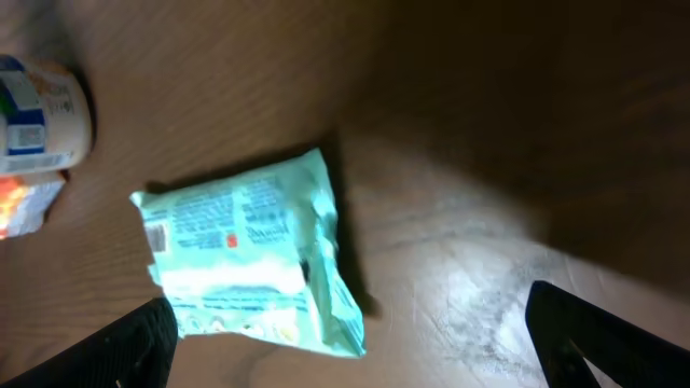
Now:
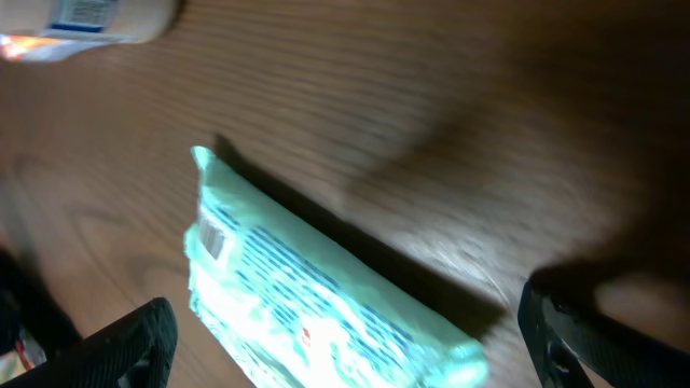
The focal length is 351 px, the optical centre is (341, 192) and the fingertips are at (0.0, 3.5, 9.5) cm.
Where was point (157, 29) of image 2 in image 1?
[84, 140]
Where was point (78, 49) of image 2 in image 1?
[44, 203]
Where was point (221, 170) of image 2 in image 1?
[151, 197]
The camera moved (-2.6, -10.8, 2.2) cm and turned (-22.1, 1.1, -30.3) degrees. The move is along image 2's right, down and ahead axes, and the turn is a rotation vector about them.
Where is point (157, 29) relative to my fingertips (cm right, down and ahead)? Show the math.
In image 1: (84, 140)
Lens distortion: small
Without the rotation = (84, 140) rotated by (22.1, -1.1, 30.3) degrees = (128, -180)
Disparity in y = -180 − 29 = -209 px
Pixels from centre = -180 − 192 = -372 px
Depth = (focal length × move down − pixels from centre × move ahead) ÷ disparity = (351 × (-10.8) − (-372) × 2.2) ÷ (-209) = (-3790.8 − (-818.4)) ÷ (-209) = -2972.4 ÷ (-209) = 14.2 cm
Right of the camera = (x − centre x) × depth ÷ focal length = (157 − 341) × 14.2 ÷ 351 = -7.4 cm
Down from the camera = (y − centre y) × depth ÷ focal length = (29 − 192) × 14.2 ÷ 351 = -6.6 cm
From the fingertips = (right, down, depth) − fingertips = (-7.4, -6.6, 14.2) − (0.0, 3.5, 9.5) = (-7.4, -10.1, 4.7) cm
Between the fingers? no
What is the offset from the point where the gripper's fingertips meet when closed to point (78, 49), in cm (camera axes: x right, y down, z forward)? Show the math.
In image 1: (44, 203)
Lens distortion: small
Without the rotation = (44, 203) rotated by (22.1, -1.1, 30.3) degrees = (63, -122)
Disparity in y = -122 − 49 = -171 px
Pixels from centre = -122 − 192 = -314 px
Depth = (focal length × move down − pixels from centre × move ahead) ÷ disparity = (351 × (-10.8) − (-314) × 2.2) ÷ (-171) = (-3790.8 − (-690.8)) ÷ (-171) = -3100 ÷ (-171) = 18.1 cm
Right of the camera ≈ -13.8 cm
Down from the camera ≈ -7.5 cm
From the fingertips = (right, down, depth) − fingertips = (-13.8, -7.5, 18.1) − (0.0, 3.5, 9.5) = (-13.8, -11.0, 8.6) cm
Between the fingers? no
